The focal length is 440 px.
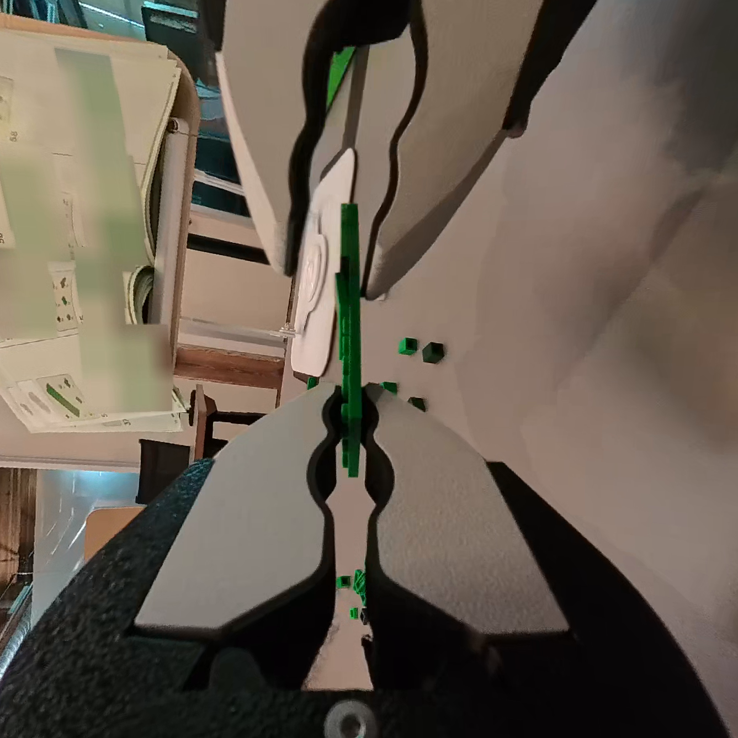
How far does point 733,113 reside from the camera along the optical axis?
0.138 metres

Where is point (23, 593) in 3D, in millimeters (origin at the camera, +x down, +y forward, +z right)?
(1965, 3480, -3012)

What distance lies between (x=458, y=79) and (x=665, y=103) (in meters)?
0.088

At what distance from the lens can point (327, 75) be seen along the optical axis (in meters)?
0.131

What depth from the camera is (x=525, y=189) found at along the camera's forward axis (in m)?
0.215

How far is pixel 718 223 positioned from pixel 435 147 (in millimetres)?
84

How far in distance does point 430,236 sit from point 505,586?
0.096 m

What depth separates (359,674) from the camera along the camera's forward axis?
29.0 cm

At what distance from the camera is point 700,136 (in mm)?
145

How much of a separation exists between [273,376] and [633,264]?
2530 mm

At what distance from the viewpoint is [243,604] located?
0.203 ft

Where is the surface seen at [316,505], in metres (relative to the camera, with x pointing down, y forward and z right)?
(0.027, 0.081, -0.010)

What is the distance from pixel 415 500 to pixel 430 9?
0.348 ft

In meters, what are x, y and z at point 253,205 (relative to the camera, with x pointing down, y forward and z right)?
(-0.046, 0.136, -0.035)

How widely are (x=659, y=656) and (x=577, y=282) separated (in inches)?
5.63

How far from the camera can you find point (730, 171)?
13.5 centimetres

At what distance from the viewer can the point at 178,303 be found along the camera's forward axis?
448 mm

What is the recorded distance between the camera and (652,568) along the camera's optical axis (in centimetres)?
13.0
